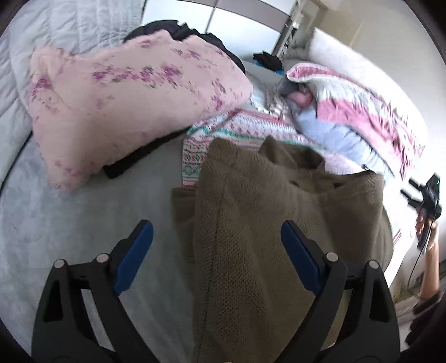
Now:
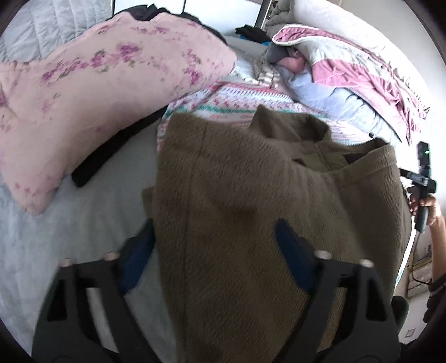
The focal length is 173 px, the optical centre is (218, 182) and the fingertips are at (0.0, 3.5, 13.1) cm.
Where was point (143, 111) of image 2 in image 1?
[177, 126]
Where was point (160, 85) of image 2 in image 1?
[193, 108]
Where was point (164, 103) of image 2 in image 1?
[193, 123]
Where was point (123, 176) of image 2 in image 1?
[152, 175]
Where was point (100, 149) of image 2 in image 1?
[138, 150]
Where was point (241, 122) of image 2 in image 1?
[250, 147]
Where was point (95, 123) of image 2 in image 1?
[142, 128]
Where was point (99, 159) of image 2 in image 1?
[132, 158]
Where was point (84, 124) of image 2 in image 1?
[133, 127]
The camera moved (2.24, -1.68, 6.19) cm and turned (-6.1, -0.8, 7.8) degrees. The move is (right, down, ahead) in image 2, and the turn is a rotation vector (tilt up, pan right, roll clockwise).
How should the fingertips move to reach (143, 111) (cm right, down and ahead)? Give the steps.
In image 1: (177, 126)
Lens distortion: too large to triangulate
Depth by eye: about 20.0 cm
Right of the camera: about -9.9 cm
Down from the camera: about -9.4 cm
Offset = (right, down, depth) - fingertips = (-9.9, -9.4, 20.0) - (0.0, 3.5, 13.1) = (-9.9, -12.9, 6.9) cm
Between the fingers? no
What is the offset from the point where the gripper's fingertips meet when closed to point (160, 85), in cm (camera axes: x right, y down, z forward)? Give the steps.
In image 1: (193, 108)
Lens distortion: too large to triangulate
Depth by eye: about 20.6 cm
Right of the camera: about -8.0 cm
Down from the camera: about -13.5 cm
Offset = (right, down, depth) - fingertips = (-8.0, -13.5, 20.6) - (0.0, 3.5, 13.1) = (-8.0, -17.0, 7.5) cm
Between the fingers? no
